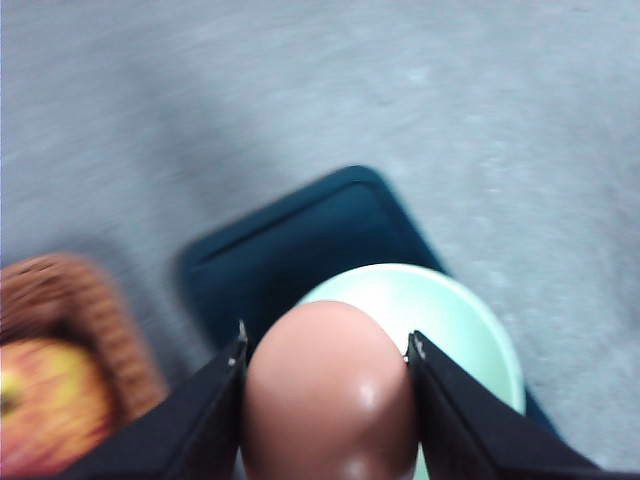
closer one (the spot at pixel (354,374), the spot at pixel (221,106)): the spot at pixel (354,374)
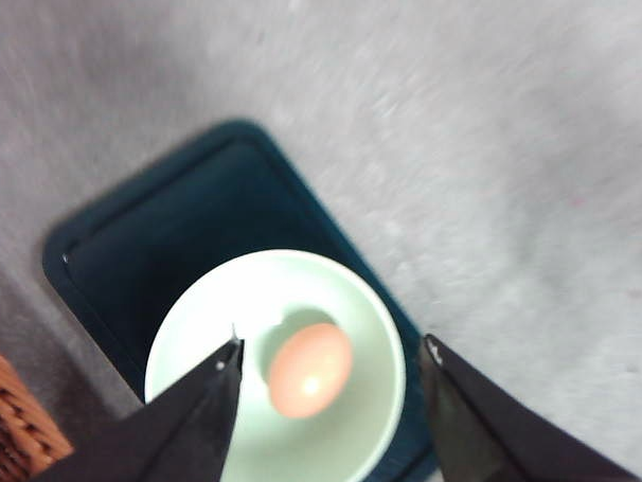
closer one (the spot at pixel (349,282), the spot at pixel (467,9)): the spot at pixel (349,282)
